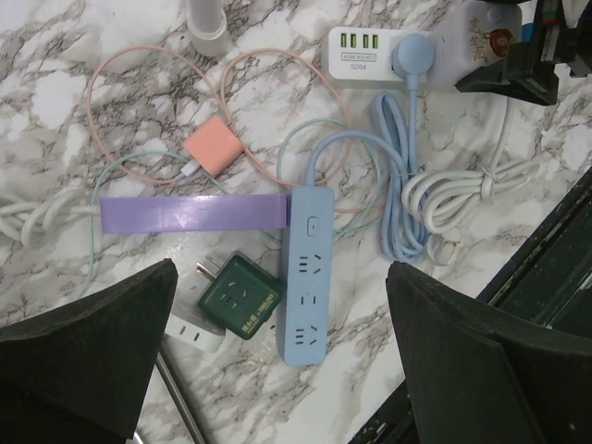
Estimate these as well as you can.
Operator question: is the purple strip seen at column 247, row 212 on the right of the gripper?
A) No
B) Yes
A
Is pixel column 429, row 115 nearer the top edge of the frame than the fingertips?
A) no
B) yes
B
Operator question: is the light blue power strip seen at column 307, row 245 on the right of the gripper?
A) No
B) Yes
B
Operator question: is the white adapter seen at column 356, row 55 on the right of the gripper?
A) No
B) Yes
B
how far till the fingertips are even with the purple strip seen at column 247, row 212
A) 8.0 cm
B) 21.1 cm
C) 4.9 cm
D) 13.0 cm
D
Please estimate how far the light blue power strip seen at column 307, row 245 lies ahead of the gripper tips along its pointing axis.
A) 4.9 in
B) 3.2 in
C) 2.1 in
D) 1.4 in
A
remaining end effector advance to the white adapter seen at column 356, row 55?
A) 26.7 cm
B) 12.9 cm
A
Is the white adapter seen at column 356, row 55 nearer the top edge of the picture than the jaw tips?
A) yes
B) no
A
